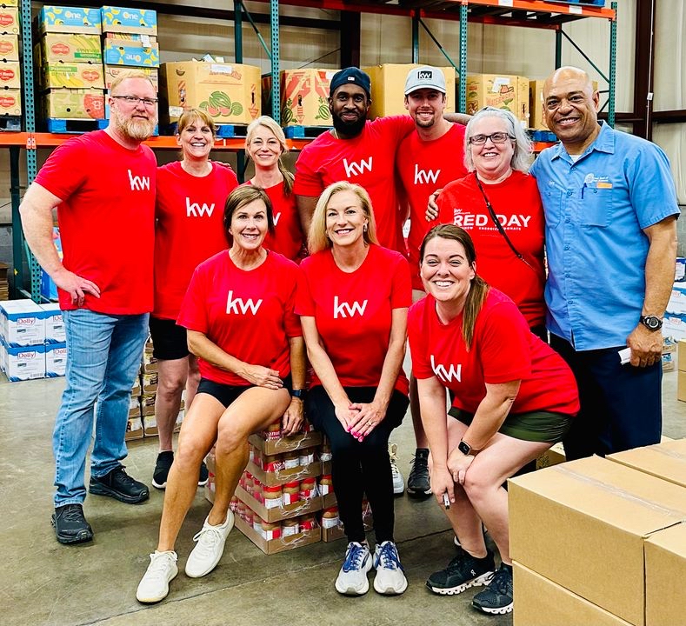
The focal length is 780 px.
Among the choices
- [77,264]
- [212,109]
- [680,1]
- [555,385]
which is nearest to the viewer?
[555,385]

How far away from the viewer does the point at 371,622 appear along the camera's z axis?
2.76m

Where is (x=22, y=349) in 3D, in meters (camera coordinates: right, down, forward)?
(-2.62, 0.30, 6.34)

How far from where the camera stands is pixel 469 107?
29.2 feet

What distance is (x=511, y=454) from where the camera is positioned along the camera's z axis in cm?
281

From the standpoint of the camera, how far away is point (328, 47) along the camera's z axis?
10359 mm

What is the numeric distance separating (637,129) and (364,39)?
469 cm

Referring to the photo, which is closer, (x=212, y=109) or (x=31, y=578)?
(x=31, y=578)

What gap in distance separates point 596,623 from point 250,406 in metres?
1.57

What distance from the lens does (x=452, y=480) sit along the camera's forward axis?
9.43 ft

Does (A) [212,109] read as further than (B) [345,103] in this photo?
Yes

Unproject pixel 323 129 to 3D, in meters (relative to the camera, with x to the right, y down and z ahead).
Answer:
(-0.19, -1.85, 7.86)

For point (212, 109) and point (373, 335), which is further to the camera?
point (212, 109)

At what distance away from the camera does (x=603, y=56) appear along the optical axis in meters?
11.8

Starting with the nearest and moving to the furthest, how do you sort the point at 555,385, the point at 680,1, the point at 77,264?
1. the point at 555,385
2. the point at 77,264
3. the point at 680,1

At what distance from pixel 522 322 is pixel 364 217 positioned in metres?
0.83

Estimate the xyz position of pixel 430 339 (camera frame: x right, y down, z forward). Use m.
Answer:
(0.33, 0.10, 2.89)

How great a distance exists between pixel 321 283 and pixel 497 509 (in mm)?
1167

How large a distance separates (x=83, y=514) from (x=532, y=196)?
94.6 inches

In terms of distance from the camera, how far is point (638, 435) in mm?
2943

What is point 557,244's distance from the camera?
2.99 m

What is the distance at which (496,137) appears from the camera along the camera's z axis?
3.03 metres

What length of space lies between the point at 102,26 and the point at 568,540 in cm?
608
